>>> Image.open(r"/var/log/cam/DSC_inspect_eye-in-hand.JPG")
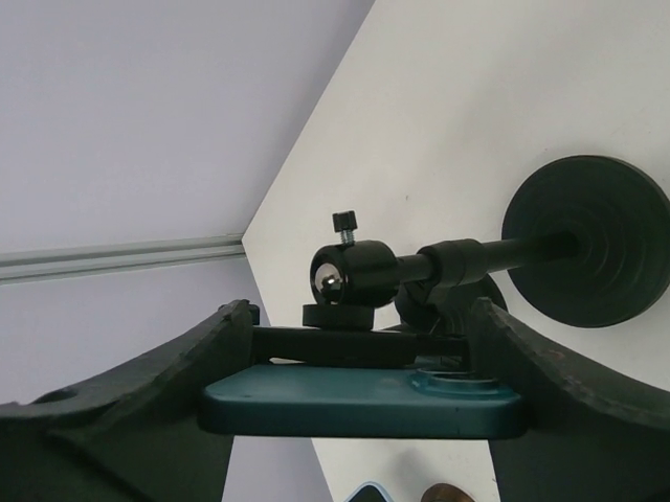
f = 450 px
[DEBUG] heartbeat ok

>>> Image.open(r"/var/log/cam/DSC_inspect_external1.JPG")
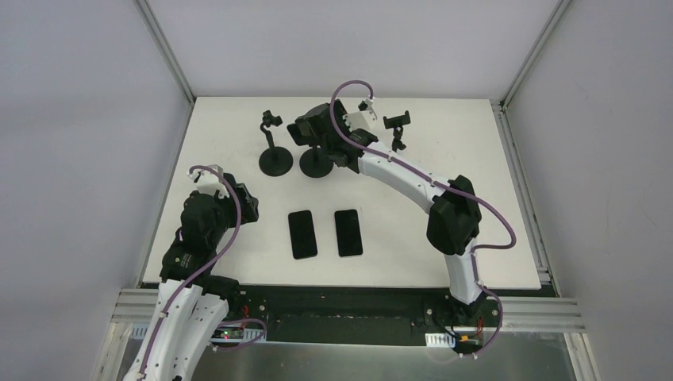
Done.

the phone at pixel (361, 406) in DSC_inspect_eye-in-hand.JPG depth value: 8.5 centimeters.
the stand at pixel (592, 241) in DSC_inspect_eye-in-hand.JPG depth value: 27.0 centimeters.
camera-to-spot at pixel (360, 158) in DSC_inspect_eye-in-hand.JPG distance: 48.0 centimeters.
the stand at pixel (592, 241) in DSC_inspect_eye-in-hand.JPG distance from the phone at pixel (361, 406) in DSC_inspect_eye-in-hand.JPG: 24.5 centimeters.
